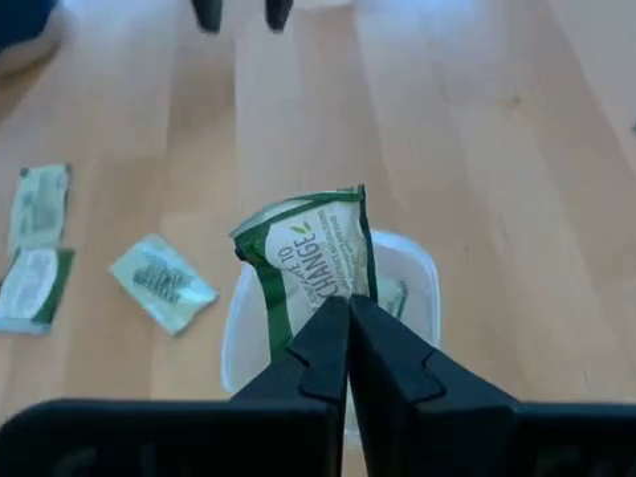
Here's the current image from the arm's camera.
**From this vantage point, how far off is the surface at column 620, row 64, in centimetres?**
28.9 centimetres

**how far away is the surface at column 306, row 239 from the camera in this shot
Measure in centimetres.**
11.4 centimetres

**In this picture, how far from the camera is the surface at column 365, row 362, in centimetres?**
8.2 centimetres

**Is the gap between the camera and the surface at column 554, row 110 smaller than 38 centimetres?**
yes

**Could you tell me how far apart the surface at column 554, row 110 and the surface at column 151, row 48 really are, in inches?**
11.7 inches

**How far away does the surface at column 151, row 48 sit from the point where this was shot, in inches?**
13.2 inches

